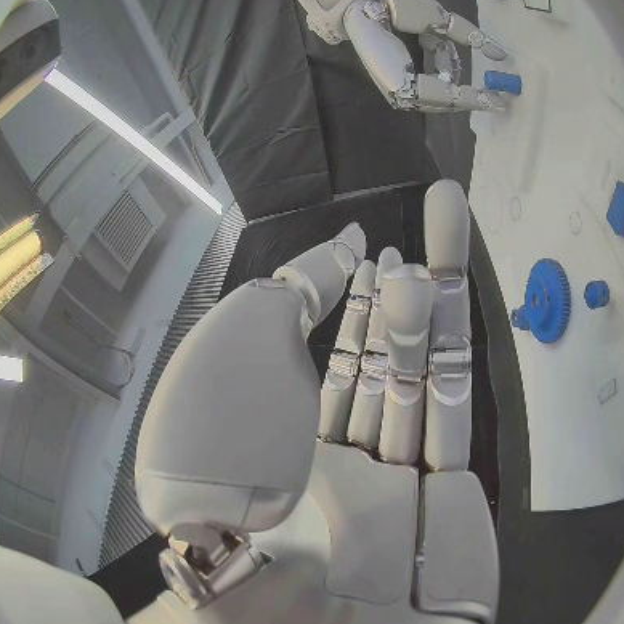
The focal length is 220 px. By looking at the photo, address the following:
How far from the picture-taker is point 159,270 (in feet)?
4.689

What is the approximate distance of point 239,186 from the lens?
1.238 metres

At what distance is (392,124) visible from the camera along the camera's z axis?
2.798 feet

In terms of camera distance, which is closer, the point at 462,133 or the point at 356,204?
the point at 462,133

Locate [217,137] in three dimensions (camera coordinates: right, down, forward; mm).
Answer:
(-532, -803, 1014)

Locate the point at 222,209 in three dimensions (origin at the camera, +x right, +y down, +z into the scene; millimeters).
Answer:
(-780, -722, 1715)

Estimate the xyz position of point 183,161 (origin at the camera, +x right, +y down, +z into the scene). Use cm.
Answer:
(-128.3, -122.8, 175.7)

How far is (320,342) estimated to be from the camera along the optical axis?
808 millimetres

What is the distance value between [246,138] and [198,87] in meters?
0.362

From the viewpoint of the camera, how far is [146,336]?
1176mm

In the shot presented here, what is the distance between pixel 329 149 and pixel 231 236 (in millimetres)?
801

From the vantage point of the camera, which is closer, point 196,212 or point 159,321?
point 159,321

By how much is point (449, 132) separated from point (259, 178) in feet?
3.579

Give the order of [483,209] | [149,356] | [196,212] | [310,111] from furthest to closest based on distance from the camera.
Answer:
1. [196,212]
2. [149,356]
3. [310,111]
4. [483,209]

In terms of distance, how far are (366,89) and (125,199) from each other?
1735 mm

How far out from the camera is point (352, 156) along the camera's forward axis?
40.34 inches

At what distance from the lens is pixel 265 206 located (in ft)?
4.324

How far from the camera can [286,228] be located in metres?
1.223

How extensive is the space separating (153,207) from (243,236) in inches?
37.06

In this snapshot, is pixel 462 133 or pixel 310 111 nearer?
pixel 462 133

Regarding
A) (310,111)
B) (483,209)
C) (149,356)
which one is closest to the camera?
(483,209)

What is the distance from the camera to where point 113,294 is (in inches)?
45.78

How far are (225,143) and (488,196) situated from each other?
4.179 ft
